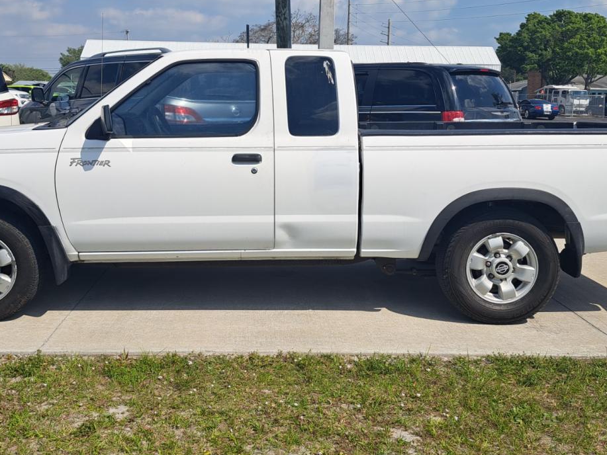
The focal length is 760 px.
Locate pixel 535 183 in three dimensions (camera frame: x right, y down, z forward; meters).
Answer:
(1.54, -0.30, 5.11)

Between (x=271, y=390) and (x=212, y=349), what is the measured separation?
0.73m

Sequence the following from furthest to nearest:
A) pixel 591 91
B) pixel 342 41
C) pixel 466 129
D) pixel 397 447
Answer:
pixel 591 91 > pixel 342 41 > pixel 466 129 > pixel 397 447

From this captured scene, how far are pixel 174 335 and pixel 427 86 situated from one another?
19.0 feet

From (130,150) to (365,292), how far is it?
7.31 ft

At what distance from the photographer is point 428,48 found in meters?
43.1

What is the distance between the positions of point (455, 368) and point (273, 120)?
1.96 metres

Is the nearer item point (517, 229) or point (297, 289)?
point (517, 229)

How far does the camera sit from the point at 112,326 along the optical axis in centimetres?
512

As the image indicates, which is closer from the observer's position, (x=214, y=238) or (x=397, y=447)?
(x=397, y=447)

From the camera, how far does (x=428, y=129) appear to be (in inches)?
222

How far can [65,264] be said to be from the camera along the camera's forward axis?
16.8ft

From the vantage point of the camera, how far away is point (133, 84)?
4.99 meters

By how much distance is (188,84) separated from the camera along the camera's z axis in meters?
5.12

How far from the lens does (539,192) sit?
202 inches

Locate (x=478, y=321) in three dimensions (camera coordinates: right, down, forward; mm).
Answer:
(1201, 641, 5330)

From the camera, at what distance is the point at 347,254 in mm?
5227

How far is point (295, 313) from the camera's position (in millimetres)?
5484

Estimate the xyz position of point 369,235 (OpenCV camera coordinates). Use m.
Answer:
(0.44, 0.05, 5.17)

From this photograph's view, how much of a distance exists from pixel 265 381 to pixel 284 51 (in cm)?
227

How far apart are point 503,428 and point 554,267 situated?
1.77 m

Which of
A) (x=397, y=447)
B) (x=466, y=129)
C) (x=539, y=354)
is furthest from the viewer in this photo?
(x=466, y=129)

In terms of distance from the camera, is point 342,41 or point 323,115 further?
point 342,41
